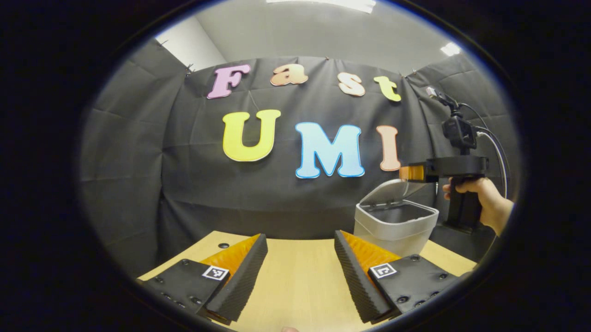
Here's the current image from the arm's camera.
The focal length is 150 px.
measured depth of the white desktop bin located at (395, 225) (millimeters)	248
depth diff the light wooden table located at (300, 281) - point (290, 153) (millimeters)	-371
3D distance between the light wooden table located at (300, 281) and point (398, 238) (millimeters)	372
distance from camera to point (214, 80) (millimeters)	735
